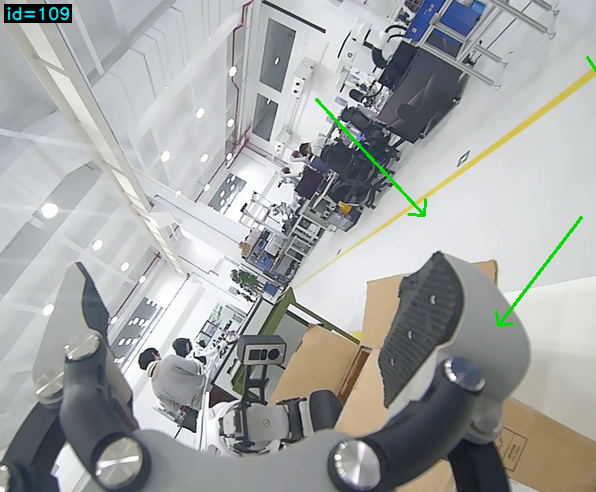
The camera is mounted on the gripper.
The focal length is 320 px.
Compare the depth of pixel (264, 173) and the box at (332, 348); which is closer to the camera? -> box at (332, 348)
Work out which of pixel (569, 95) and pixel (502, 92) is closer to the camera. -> pixel (569, 95)
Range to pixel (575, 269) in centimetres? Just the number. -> 126
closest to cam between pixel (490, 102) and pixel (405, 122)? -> pixel (490, 102)
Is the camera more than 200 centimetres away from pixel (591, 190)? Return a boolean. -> false
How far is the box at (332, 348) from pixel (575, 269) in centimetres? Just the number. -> 117
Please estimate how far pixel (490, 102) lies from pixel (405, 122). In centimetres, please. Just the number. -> 163
